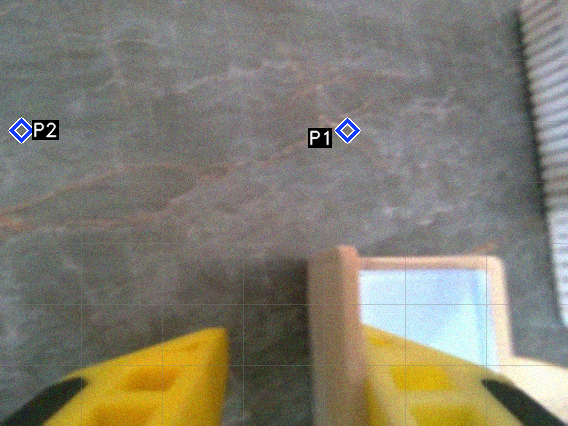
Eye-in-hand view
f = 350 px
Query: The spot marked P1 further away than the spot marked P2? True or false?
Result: True
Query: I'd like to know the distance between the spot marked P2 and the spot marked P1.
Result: ~12.6 centimetres
